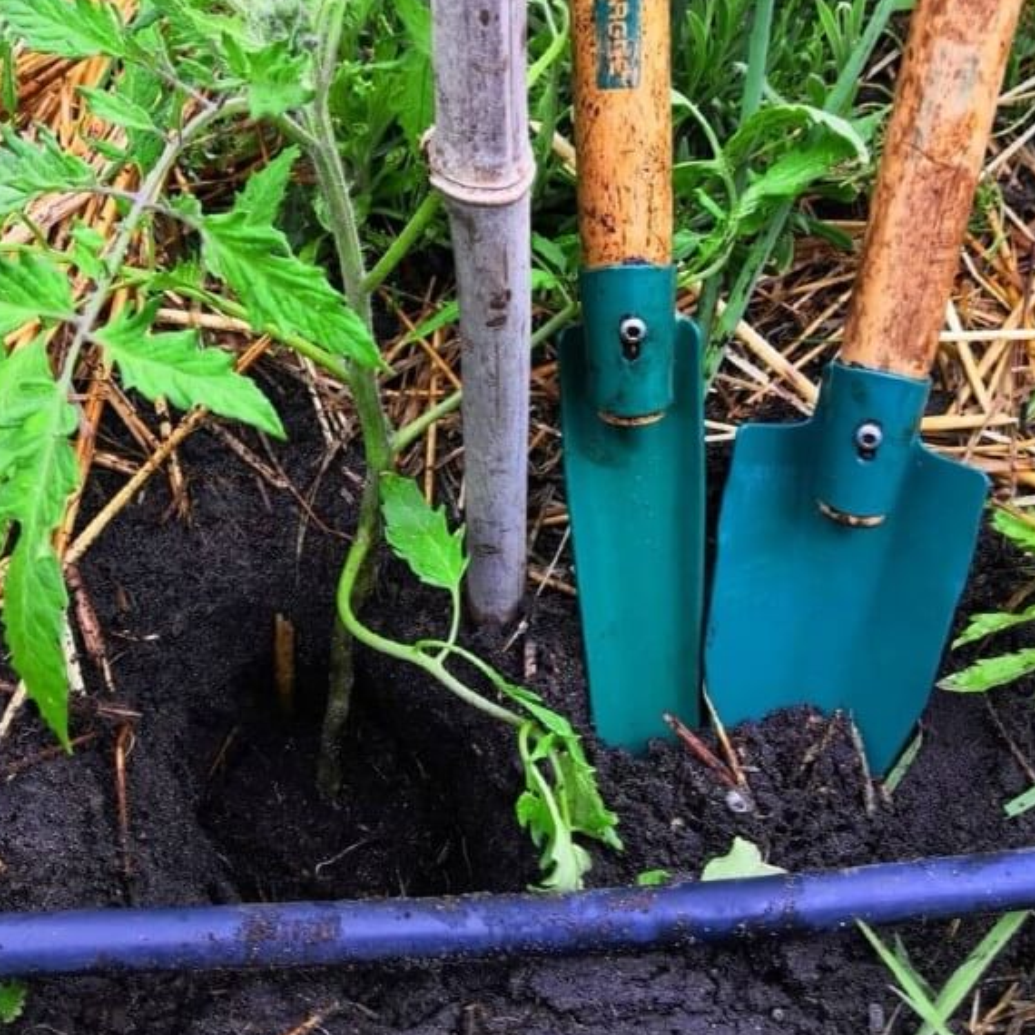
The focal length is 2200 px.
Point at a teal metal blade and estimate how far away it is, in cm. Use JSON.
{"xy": [636, 542], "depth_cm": 65.3}
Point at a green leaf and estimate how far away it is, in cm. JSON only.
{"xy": [29, 500], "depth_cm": 49.5}
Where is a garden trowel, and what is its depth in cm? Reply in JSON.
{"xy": [625, 291], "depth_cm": 61.6}
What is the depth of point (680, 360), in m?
0.642
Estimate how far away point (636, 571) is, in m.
0.652
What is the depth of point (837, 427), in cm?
63.7
